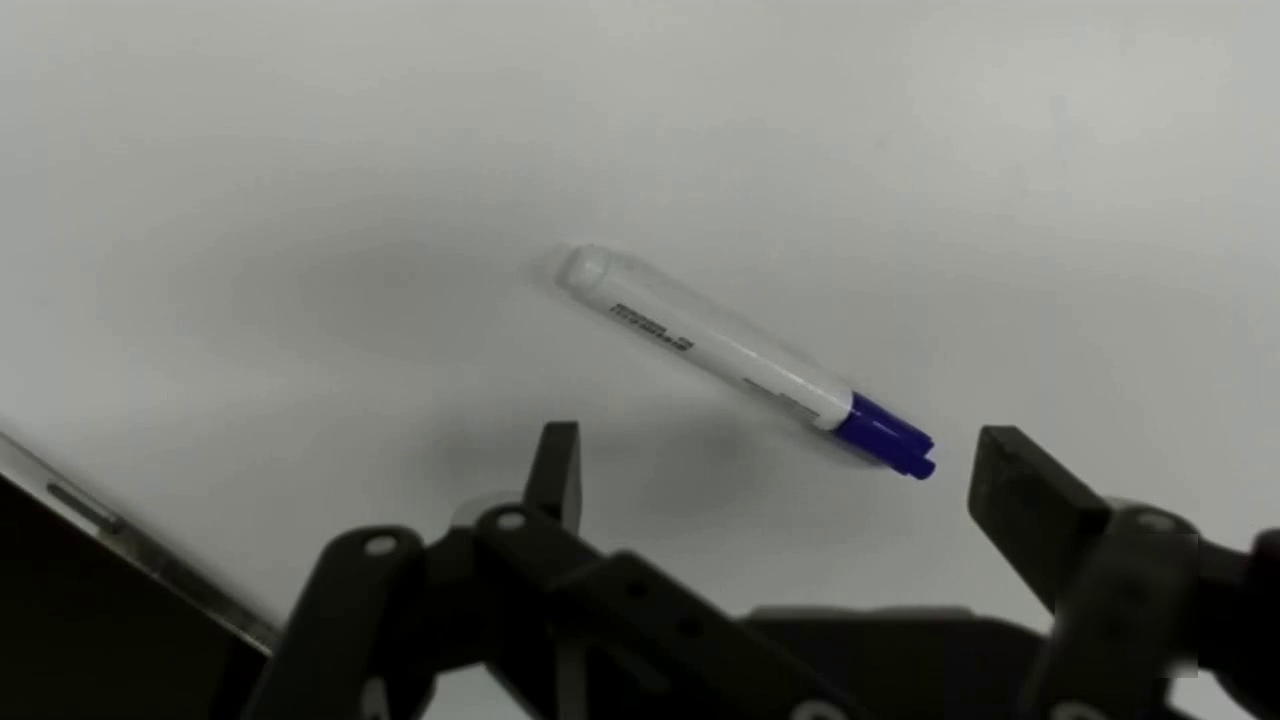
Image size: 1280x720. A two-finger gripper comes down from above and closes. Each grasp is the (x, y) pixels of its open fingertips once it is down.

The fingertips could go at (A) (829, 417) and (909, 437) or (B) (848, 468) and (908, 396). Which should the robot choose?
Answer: B

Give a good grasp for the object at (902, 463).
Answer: [[828, 483], [905, 367]]

